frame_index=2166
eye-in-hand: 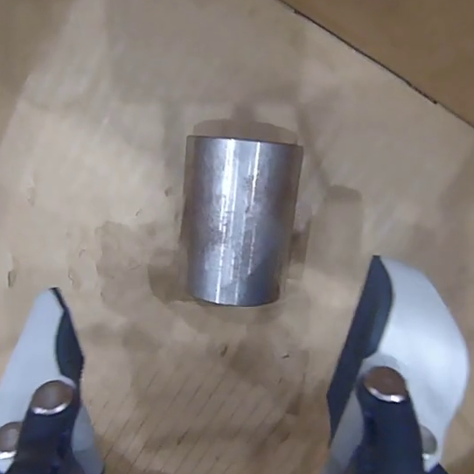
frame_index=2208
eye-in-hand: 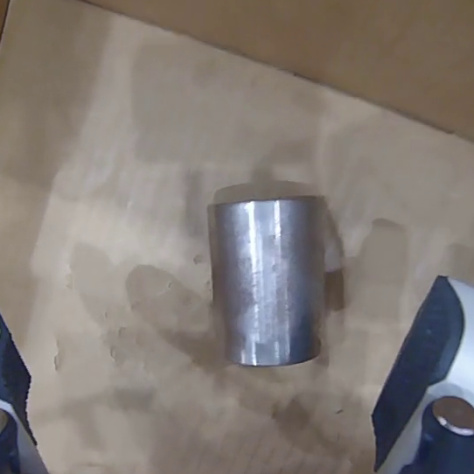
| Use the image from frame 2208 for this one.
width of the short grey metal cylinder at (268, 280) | 1.4 inches. |
